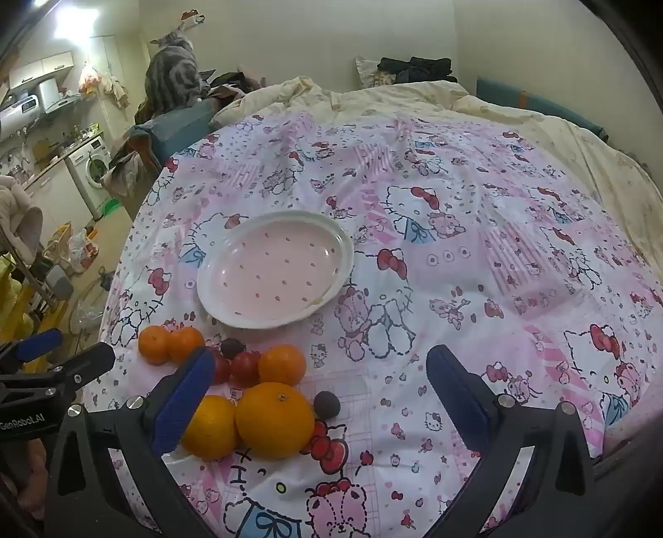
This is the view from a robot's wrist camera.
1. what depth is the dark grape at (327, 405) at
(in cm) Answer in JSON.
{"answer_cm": 19}
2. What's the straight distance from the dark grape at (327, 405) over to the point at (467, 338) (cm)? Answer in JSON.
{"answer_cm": 15}
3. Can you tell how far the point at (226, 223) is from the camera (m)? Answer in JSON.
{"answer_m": 0.40}
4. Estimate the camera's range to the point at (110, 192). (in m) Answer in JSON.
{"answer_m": 0.67}
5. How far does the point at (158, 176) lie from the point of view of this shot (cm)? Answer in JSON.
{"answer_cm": 46}
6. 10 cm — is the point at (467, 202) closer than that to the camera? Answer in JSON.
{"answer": false}
